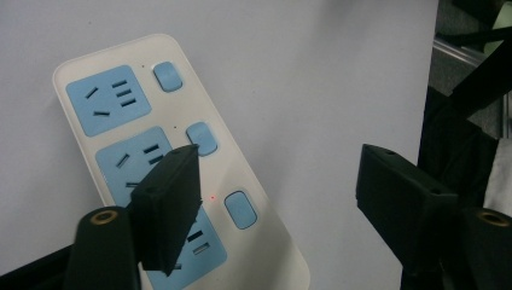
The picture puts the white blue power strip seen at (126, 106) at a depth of 13.8 cm.
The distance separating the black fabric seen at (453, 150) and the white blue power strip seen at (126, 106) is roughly 34.9 cm.
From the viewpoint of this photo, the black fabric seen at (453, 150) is 30.9 cm away.
